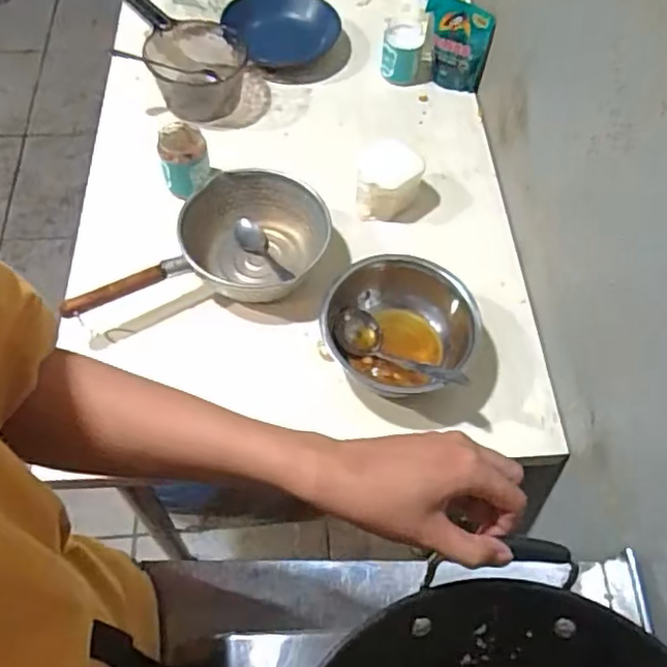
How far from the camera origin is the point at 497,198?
0.943 meters

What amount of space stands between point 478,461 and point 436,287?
42.5 cm

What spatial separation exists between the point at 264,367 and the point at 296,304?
0.302 ft

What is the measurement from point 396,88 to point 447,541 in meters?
0.869

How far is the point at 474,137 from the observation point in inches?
40.68

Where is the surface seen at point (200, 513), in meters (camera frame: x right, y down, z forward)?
(-0.275, 0.378, 1.396)

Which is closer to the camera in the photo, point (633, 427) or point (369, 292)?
point (633, 427)

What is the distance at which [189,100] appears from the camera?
0.980 meters

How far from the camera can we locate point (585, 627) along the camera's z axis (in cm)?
42.8

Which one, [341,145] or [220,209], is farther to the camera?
[341,145]

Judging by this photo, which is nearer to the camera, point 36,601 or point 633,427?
point 36,601

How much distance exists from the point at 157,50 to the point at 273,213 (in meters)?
0.398

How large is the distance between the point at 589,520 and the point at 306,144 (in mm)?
666

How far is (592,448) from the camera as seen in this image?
68.6cm

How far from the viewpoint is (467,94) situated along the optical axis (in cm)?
105.7

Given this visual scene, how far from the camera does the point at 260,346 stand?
81.9 cm

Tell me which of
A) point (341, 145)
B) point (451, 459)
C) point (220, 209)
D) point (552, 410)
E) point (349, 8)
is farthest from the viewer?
point (349, 8)

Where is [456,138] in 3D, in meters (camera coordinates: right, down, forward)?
(0.206, -0.322, 1.029)

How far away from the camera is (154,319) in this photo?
32.50 inches

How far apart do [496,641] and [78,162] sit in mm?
1855

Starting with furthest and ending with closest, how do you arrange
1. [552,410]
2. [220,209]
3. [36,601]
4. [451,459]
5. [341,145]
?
[341,145] > [220,209] > [552,410] > [451,459] > [36,601]

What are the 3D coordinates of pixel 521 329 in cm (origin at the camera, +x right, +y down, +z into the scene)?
(25.5, -0.8, 84.3)

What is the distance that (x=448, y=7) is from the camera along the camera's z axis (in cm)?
99.3
